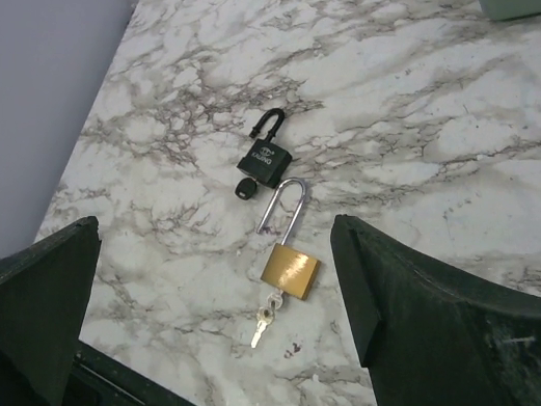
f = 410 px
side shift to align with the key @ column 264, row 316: 40 millimeters right
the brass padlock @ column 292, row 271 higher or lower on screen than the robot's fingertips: lower
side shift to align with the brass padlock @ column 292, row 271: 68 millimeters right
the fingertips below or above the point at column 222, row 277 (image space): above
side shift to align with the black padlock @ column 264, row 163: 44 millimeters right
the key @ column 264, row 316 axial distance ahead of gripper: 86 millimeters
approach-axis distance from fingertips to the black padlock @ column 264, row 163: 248 millimeters
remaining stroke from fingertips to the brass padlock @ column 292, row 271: 117 millimeters
